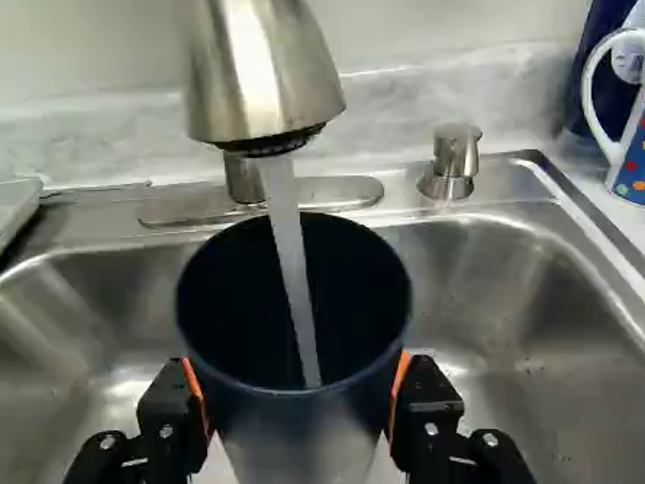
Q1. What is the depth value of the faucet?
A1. Around 95 mm.

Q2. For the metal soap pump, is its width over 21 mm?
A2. Yes.

